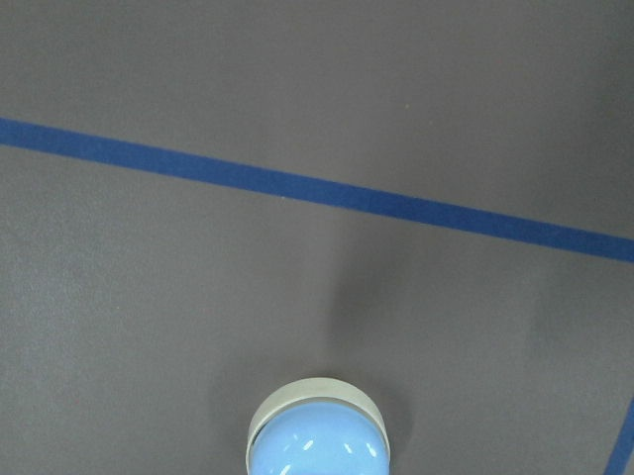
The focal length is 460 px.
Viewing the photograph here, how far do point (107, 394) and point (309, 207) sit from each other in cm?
12.7

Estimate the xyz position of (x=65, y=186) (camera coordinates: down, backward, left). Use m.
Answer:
(-0.022, -0.189, 0.104)

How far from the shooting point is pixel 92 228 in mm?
194

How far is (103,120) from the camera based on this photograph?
0.18m

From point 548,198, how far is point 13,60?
0.23m

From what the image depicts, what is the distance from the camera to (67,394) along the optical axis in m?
0.21

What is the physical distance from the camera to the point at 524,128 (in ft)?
0.63

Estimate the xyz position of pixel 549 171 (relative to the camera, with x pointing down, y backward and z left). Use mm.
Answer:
(-29, -197, -100)

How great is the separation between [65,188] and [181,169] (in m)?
0.05

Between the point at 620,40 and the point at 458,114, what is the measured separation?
0.07m

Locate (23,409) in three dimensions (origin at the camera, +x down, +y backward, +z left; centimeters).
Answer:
(7.9, -21.1, 13.6)

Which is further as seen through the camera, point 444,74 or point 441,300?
point 441,300

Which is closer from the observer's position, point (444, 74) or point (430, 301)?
point (444, 74)

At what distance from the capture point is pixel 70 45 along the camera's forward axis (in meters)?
0.18

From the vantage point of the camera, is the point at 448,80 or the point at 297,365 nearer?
the point at 448,80

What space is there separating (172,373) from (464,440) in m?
0.14

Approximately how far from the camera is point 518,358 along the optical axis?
21.6 cm

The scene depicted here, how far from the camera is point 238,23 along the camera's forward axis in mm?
178

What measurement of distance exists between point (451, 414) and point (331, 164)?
0.13 meters

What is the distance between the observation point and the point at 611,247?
20.5 cm

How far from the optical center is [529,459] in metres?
0.23
